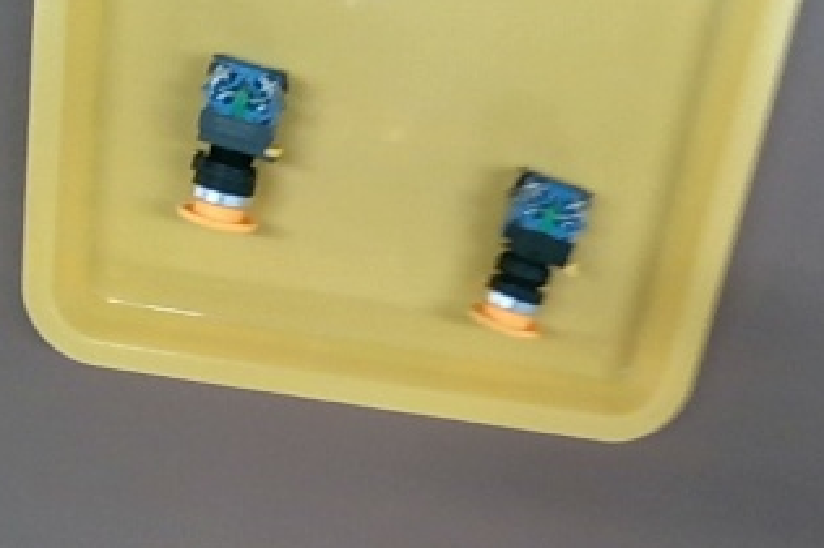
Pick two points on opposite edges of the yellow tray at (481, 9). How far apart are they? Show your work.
True size ≈ 33.1 cm
Opposite edges: (34, 53), (747, 181)
Size in pixels = √((747 - 34)² + (181 - 53)²) = 724 px
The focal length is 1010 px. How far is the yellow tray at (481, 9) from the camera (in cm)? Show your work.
Distance from the camera = focal length × true size / size in pixels = 1010 × 33.1 / 724 = 46.2 cm
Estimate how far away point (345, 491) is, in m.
0.554
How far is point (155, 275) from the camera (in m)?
0.510
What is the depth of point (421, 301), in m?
0.517
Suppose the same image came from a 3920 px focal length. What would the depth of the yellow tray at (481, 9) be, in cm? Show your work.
Distance from the camera = focal length × true size / size in pixels = 3920 × 33.1 / 724 = 179.2 cm
